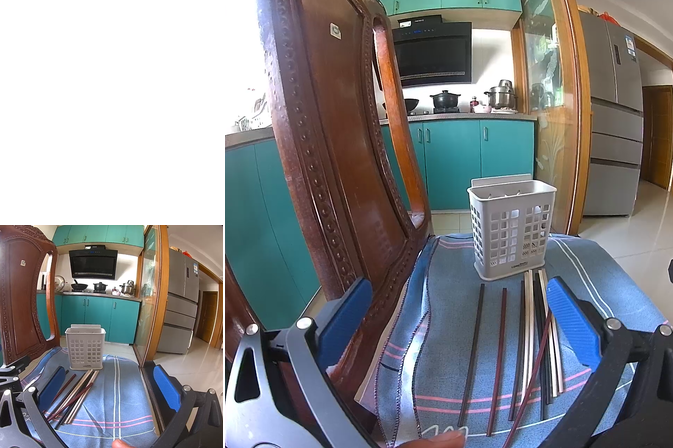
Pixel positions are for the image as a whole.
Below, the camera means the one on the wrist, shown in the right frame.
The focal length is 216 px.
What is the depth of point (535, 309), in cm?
29.0
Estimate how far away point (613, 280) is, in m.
0.30
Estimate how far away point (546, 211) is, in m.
0.34
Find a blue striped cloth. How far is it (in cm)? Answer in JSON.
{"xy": [433, 343], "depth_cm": 24.3}
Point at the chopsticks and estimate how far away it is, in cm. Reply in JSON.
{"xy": [530, 343], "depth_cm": 23.3}
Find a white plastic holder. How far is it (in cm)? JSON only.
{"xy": [512, 230], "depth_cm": 33.9}
